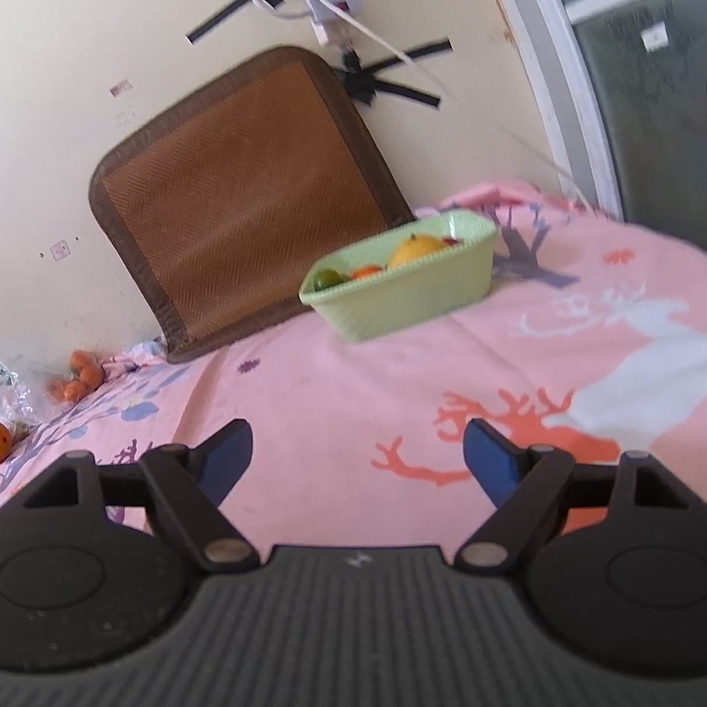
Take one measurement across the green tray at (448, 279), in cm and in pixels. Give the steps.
Physical size ≈ 15.4 cm
Edges: (314, 308), (493, 244)
Size in pixels = √((493 − 314)² + (308 − 244)²) = 190 px
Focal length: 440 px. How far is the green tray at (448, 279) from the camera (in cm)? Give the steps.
Distance = focal length × physical size / size in pixels = 440 × 15.4 / 190 = 35.7 cm
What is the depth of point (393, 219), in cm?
57.5
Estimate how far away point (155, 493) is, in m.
0.07
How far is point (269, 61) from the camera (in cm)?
49.1
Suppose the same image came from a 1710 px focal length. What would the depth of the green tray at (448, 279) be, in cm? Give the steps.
Distance = focal length × physical size / size in pixels = 1710 × 15.4 / 190 = 138.6 cm
